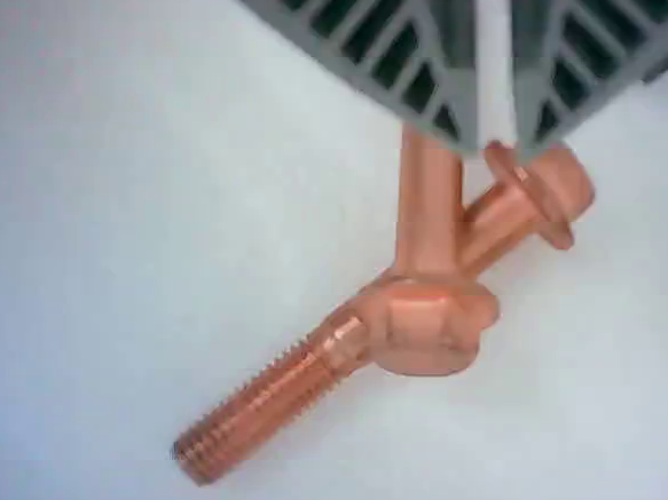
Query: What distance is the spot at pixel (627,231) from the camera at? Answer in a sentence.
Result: Relative to the camera, the spot at pixel (627,231) sits at a depth of 168 mm.
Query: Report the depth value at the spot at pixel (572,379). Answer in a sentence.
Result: Relative to the camera, the spot at pixel (572,379) sits at a depth of 181 mm.
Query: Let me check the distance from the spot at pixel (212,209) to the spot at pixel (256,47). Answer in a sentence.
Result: Taking depth into account, the spot at pixel (212,209) and the spot at pixel (256,47) are 52 mm apart.
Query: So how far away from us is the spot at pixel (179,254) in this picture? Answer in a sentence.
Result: Along the camera's viewing axis, the spot at pixel (179,254) is 174 mm out.
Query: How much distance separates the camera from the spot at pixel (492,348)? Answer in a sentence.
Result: The picture puts the spot at pixel (492,348) at a depth of 180 mm.
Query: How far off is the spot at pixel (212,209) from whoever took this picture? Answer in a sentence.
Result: From where the picture was taken, the spot at pixel (212,209) is about 170 mm away.
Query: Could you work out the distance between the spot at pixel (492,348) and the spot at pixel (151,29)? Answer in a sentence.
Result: The distance of the spot at pixel (492,348) from the spot at pixel (151,29) is about 150 mm.
